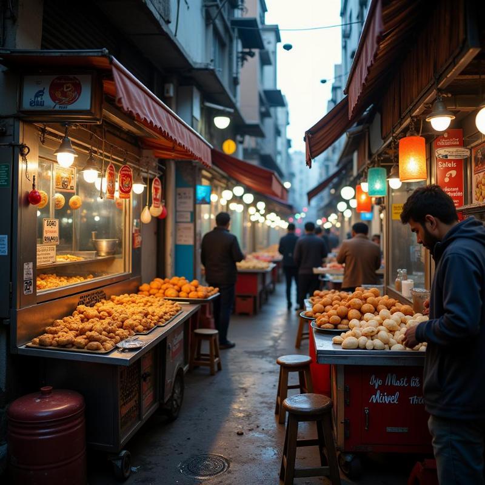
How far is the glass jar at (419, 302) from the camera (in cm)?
512.9
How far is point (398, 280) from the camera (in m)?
6.598
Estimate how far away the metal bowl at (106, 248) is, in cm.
691.8
